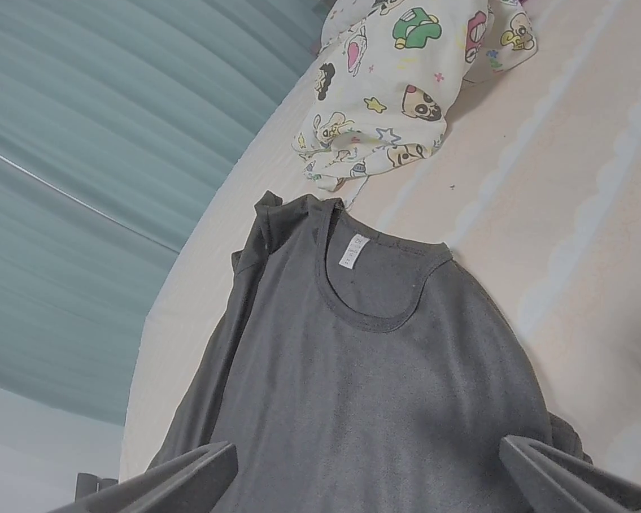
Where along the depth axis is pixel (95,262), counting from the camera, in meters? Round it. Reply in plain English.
About 1.53 meters from the camera.
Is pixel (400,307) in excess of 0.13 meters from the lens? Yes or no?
yes
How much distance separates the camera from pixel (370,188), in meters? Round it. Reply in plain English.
Estimated at 0.30 meters.
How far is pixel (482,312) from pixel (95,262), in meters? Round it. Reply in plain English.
Just about 1.98 meters.
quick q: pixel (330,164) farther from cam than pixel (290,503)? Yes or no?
yes
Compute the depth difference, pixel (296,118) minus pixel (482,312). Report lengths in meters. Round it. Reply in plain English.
By about 0.63 meters.
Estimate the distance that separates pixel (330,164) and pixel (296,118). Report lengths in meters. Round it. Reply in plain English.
Looks like 0.48 meters.
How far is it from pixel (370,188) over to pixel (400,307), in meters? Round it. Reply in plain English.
~0.15 meters
